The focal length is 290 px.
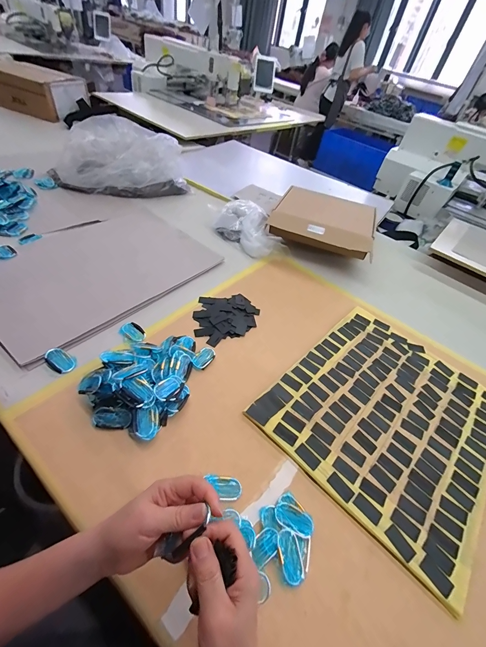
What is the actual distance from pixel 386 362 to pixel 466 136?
1240 millimetres

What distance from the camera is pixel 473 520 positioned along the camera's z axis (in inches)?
18.17

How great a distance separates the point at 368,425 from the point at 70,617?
0.563 metres

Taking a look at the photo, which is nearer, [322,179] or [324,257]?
[324,257]

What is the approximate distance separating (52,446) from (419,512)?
588 millimetres

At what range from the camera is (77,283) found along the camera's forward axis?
779 mm

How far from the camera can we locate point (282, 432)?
51.0 centimetres

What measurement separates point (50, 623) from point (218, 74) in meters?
2.391

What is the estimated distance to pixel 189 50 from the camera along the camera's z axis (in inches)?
68.88

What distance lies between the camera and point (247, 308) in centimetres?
72.5

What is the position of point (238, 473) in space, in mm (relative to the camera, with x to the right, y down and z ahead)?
(-7, 241, 463)

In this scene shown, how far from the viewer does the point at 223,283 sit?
0.792 m

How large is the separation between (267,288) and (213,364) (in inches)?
11.84

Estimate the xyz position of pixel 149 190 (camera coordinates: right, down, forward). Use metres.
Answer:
(-0.329, -0.471, 1.018)

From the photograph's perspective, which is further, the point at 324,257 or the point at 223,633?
the point at 324,257

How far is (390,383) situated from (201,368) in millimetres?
410

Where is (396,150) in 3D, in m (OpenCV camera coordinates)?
(0.757, -0.856, 1.423)

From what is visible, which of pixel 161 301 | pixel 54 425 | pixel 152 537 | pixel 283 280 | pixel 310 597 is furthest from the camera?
pixel 283 280

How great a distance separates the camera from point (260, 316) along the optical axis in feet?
2.364

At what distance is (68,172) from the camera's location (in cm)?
93.5

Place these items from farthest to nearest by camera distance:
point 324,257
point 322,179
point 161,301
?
1. point 322,179
2. point 324,257
3. point 161,301

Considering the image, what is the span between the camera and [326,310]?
77.6 cm

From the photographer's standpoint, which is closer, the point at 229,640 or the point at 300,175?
the point at 229,640
